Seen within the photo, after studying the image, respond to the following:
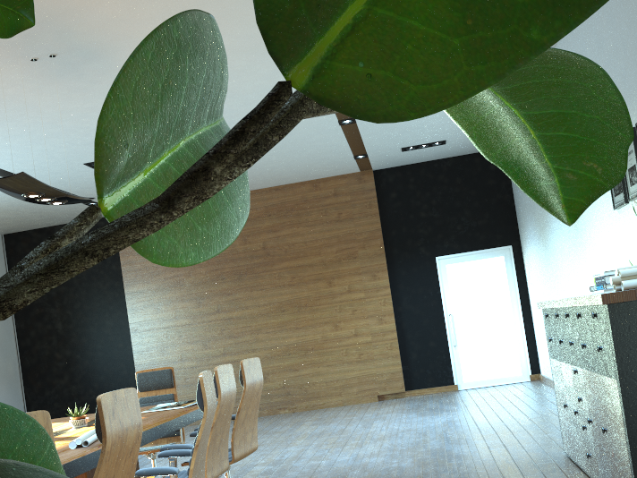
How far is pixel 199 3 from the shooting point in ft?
19.3

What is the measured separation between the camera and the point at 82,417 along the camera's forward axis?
5826 mm

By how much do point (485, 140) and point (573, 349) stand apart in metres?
4.96

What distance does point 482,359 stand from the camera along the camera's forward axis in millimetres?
12558

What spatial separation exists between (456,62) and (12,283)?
0.65 ft

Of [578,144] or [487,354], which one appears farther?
[487,354]

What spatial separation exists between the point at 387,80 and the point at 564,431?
6192mm

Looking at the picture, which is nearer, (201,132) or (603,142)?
(201,132)

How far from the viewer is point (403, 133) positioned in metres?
10.8

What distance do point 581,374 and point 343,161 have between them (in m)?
7.35

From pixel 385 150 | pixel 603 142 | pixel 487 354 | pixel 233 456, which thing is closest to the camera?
pixel 603 142

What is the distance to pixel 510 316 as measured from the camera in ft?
41.2

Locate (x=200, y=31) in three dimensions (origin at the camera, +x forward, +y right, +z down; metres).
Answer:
(0.44, -0.06, -0.11)

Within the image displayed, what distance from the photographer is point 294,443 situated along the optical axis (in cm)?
905

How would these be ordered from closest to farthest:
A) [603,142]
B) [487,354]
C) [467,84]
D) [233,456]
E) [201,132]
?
1. [467,84]
2. [201,132]
3. [603,142]
4. [233,456]
5. [487,354]

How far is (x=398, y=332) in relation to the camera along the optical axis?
12.7 m

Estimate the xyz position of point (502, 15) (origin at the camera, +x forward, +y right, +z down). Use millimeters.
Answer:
(312, 70, -85)

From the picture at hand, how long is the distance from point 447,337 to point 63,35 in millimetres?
8273

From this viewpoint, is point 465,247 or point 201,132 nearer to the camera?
point 201,132

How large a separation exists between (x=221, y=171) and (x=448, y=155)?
1264cm

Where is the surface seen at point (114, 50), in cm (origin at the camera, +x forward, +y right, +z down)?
(649, -164, -151)

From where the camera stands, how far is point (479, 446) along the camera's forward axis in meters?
7.16

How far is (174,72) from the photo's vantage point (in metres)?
0.40
